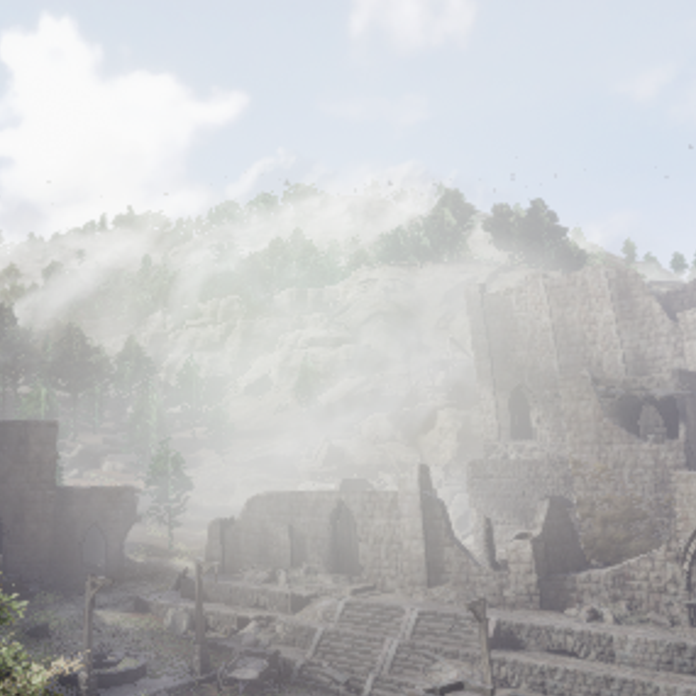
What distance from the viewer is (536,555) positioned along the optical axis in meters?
40.8

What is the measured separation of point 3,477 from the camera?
50.9 metres

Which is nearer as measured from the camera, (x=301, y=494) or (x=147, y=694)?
(x=147, y=694)

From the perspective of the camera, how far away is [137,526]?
71428 mm

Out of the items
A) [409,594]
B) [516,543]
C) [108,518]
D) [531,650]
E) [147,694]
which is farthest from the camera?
[108,518]

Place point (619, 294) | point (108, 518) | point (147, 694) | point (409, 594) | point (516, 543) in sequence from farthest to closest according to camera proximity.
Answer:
point (619, 294) > point (108, 518) > point (409, 594) > point (516, 543) > point (147, 694)

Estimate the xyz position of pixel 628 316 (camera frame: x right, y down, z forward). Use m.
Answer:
(18.31, -2.72, 58.92)

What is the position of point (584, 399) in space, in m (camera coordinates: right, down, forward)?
(13.00, 2.50, 50.42)

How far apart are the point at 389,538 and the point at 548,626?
1038 centimetres

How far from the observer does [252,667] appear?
121ft

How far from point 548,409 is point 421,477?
19966 mm

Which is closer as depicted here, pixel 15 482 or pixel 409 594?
pixel 409 594

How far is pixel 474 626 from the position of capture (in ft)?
125

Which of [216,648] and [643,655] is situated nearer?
[643,655]

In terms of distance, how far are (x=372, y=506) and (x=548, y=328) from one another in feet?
74.8

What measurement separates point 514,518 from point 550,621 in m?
21.0

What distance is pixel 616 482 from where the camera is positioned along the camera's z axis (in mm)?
49317

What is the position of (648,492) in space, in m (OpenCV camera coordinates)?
(15.39, 7.24, 48.45)

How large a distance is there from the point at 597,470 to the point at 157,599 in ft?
86.4

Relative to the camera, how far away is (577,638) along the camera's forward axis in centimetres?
3600

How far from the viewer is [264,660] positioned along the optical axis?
3575cm

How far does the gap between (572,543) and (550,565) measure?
326cm

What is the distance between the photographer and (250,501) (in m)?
50.5
